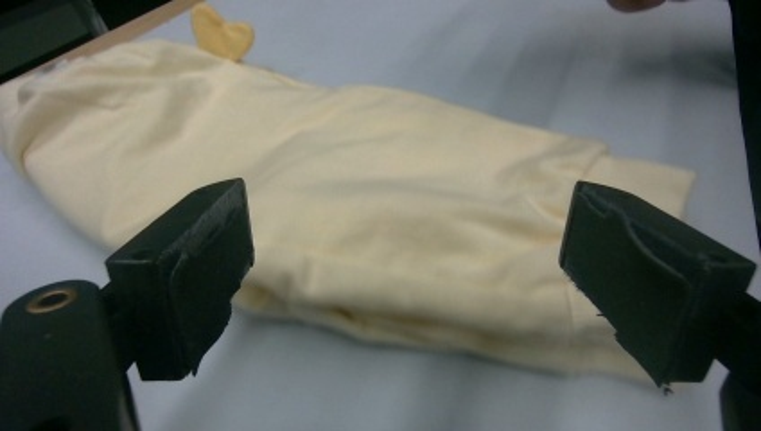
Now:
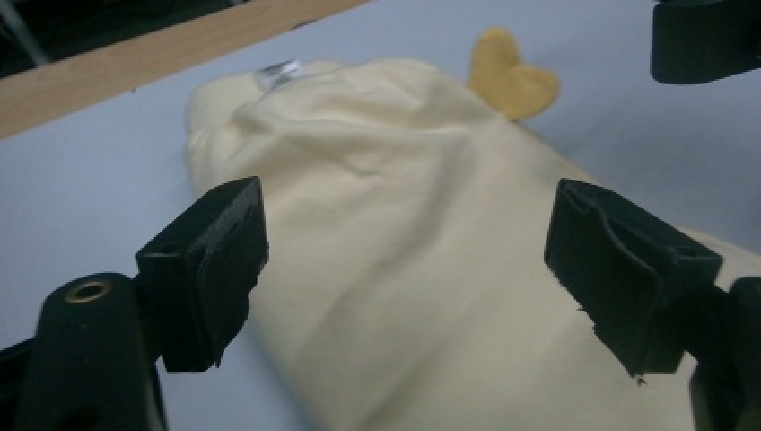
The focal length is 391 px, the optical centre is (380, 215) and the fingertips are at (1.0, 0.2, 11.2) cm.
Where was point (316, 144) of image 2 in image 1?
[71, 95]
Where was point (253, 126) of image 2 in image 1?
[25, 96]
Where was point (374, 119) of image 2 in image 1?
[117, 75]
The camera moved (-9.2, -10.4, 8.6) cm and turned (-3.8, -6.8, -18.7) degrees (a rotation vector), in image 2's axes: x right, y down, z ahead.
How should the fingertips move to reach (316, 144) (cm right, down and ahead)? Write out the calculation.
In image 1: (71, 95)
Lens distortion: small
Corrected for the turn = (71, 95) rotated by (3.8, 6.8, 18.7) degrees = (186, -6)
Shift in y = -6 - 144 = -150 px
Pixels from centre = -6 - 215 = -221 px
Depth = (focal length · move down - pixels from centre · move ahead) / shift = (391 · (-10.4) - (-221) · 8.6) / (-150) = (-4066.4 - (-1900.6)) / (-150) = -2165.8 / (-150) = 14.4 cm
Right of the camera = (x - centre x) · depth / focal length = (316 - 380) · 14.4 / 391 = -2.4 cm
Down from the camera = (y - centre y) · depth / focal length = (144 - 215) · 14.4 / 391 = -2.6 cm
From the fingertips = (right, down, depth) - fingertips = (-2.4, -2.6, 14.4) - (1.0, 0.2, 11.2) = (-3.4, -2.8, 3.2) cm
Would the fingertips close on that exact spot? no
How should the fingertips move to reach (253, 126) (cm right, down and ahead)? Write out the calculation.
In image 1: (25, 96)
Lens distortion: small
Corrected for the turn = (25, 96) rotated by (3.8, 6.8, 18.7) degrees = (148, -16)
Shift in y = -16 - 126 = -142 px
Pixels from centre = -16 - 215 = -231 px
Depth = (focal length · move down - pixels from centre · move ahead) / shift = (391 · (-10.4) - (-231) · 8.6) / (-142) = (-4066.4 - (-1986.6)) / (-142) = -2079.8 / (-142) = 14.6 cm
Right of the camera = (x - centre x) · depth / focal length = (253 - 380) · 14.6 / 391 = -4.7 cm
Down from the camera = (y - centre y) · depth / focal length = (126 - 215) · 14.6 / 391 = -3.3 cm
From the fingertips = (right, down, depth) - fingertips = (-4.7, -3.3, 14.6) - (1.0, 0.2, 11.2) = (-5.7, -3.5, 3.4) cm
Would the fingertips close on that exact spot? no
